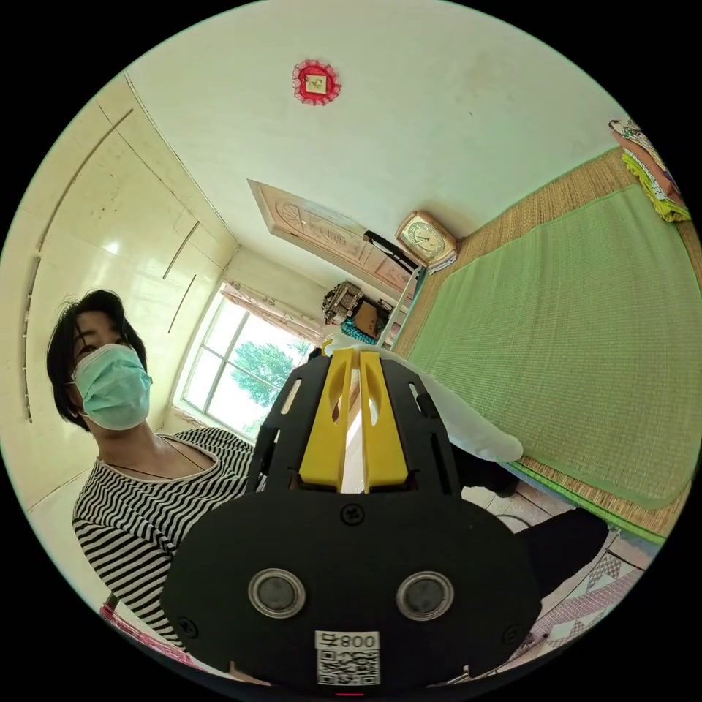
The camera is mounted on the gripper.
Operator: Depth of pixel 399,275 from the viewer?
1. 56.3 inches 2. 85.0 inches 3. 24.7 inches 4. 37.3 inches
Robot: 2. 85.0 inches
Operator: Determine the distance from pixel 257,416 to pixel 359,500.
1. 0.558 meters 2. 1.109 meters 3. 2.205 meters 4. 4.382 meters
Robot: 4. 4.382 meters
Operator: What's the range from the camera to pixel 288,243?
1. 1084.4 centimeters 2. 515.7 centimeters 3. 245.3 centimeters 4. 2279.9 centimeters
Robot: 3. 245.3 centimeters
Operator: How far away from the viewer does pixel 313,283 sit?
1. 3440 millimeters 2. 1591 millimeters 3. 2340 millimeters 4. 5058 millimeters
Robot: 1. 3440 millimeters
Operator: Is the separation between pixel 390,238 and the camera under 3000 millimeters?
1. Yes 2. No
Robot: 1. Yes
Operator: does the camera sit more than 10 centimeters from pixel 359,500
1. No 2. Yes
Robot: 1. No
